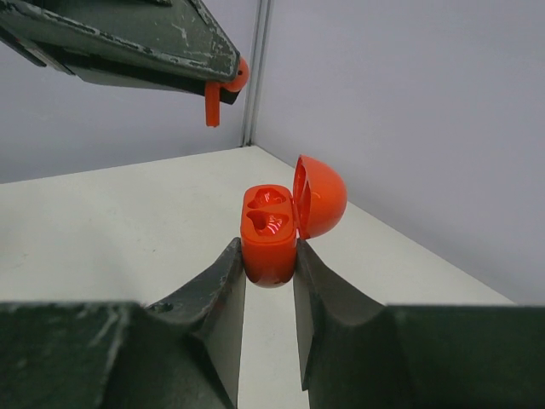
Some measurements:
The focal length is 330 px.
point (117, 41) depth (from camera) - 0.120 metres
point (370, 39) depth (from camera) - 0.643 metres
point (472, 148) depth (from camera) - 0.552 metres
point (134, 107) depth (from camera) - 0.749 metres
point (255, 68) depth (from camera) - 0.887 metres
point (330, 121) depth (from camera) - 0.758 metres
